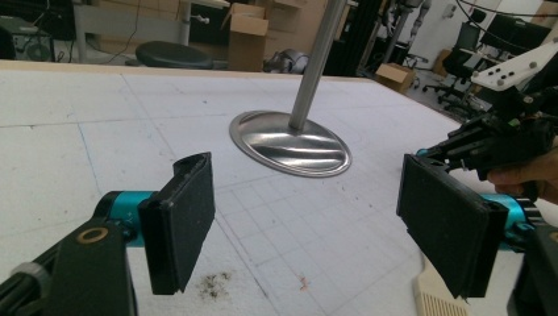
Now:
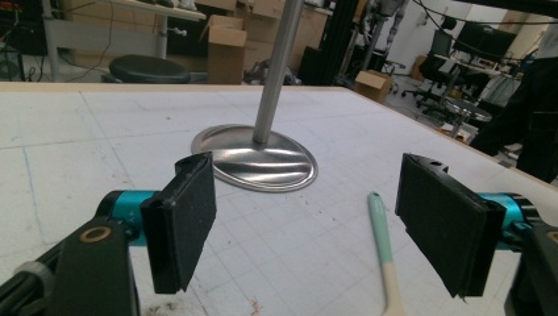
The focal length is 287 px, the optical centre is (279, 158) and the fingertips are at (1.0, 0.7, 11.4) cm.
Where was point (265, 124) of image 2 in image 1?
[302, 110]
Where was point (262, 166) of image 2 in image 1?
[299, 151]
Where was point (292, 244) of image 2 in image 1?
[333, 226]
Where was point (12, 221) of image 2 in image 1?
[77, 190]
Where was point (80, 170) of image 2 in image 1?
[130, 147]
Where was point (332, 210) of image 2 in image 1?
[368, 196]
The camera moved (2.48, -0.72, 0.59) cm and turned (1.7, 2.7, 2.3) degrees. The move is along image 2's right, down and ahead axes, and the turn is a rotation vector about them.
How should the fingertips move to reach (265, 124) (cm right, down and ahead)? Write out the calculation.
Same point in image 1: (302, 110)
Lens distortion: small
Corrected for the turn = (302, 110) rotated by (-1.7, -2.7, -2.3) degrees = (287, 118)
Parallax in x = 287 - 265 = 22 px
Pixels from centre = 287 - 279 = 8 px
Depth = (focal length · move right - pixels from centre · move ahead) / parallax = (287 · 2.48 - 8 · 0.59) / 22 = (711.76 - 4.72) / 22 = 707.04 / 22 = 32.1 cm
Right of the camera = (x - centre x) · depth / focal length = (265 - 279) · 32.1 / 287 = -1.6 cm
Down from the camera = (y - centre y) · depth / focal length = (124 - 158) · 32.1 / 287 = -3.8 cm
Offset = (right, down, depth) - fingertips = (-1.6, -3.8, 32.1) - (1.0, 0.7, 11.4) = (-2.6, -4.5, 20.7) cm
Between the fingers? no
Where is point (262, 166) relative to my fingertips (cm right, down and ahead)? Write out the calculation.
Same point in image 1: (299, 151)
Lens distortion: small
Corrected for the turn = (299, 151) rotated by (-1.7, -2.7, -2.3) degrees = (285, 159)
Parallax in x = 285 - 262 = 23 px
Pixels from centre = 285 - 279 = 6 px
Depth = (focal length · move right - pixels from centre · move ahead) / parallax = (287 · 2.48 - 6 · 0.59) / 23 = (711.76 - 3.54) / 23 = 708.22 / 23 = 30.8 cm
Right of the camera = (x - centre x) · depth / focal length = (262 - 279) · 30.8 / 287 = -1.8 cm
Down from the camera = (y - centre y) · depth / focal length = (166 - 158) · 30.8 / 287 = 0.9 cm
Offset = (right, down, depth) - fingertips = (-1.8, 0.9, 30.8) - (1.0, 0.7, 11.4) = (-2.8, 0.2, 19.4) cm
Between the fingers? no
